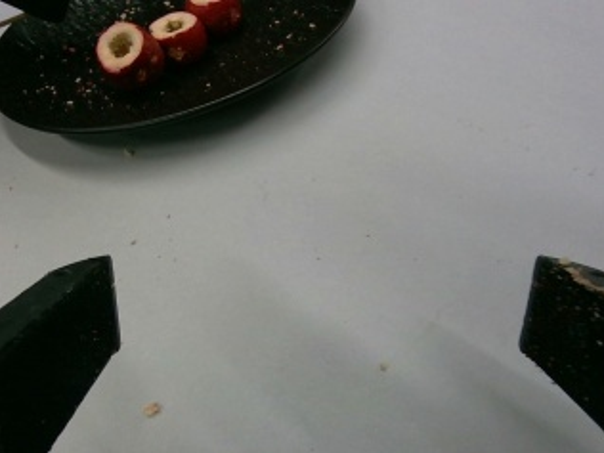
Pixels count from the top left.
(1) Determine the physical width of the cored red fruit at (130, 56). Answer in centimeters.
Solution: 2.8
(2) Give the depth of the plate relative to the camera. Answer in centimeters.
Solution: 21.3
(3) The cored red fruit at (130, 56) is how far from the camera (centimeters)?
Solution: 18.9
